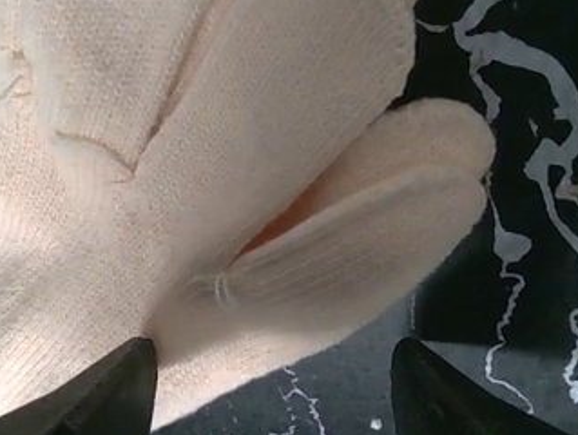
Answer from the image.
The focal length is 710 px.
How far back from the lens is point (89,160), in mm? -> 140mm
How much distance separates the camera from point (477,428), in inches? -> 4in
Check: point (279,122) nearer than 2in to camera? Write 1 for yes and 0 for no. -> 0
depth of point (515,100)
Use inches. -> 5in
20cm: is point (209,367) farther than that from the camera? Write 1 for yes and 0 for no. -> 0
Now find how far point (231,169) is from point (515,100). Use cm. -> 5cm
